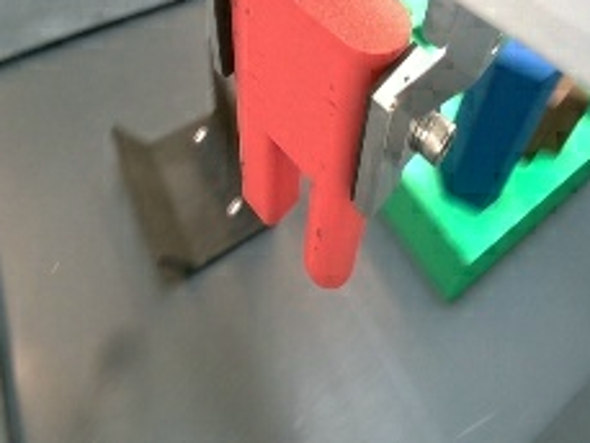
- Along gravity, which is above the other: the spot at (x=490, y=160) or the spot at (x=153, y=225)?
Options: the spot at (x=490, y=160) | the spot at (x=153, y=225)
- the spot at (x=490, y=160)
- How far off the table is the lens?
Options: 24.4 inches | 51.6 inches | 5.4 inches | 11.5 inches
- 11.5 inches
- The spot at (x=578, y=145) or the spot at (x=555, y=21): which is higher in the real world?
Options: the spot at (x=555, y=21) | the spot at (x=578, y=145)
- the spot at (x=555, y=21)
